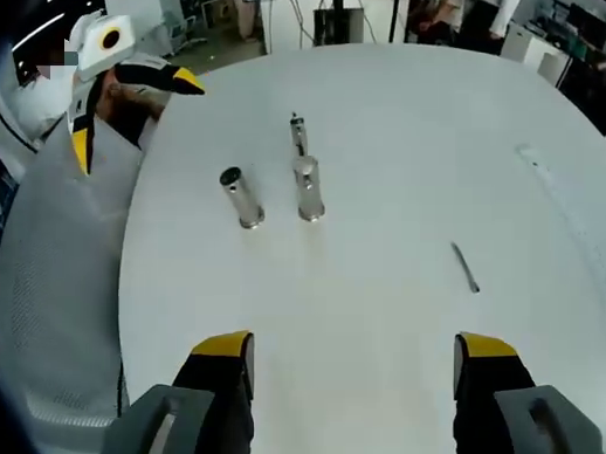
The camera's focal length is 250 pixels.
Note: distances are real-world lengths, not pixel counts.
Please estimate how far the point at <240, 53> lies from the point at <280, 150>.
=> about 3.026 metres
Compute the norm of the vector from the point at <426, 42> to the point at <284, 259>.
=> about 2.316 metres
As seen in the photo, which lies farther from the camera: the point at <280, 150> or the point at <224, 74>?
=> the point at <224, 74>
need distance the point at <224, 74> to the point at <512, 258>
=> about 0.604 metres
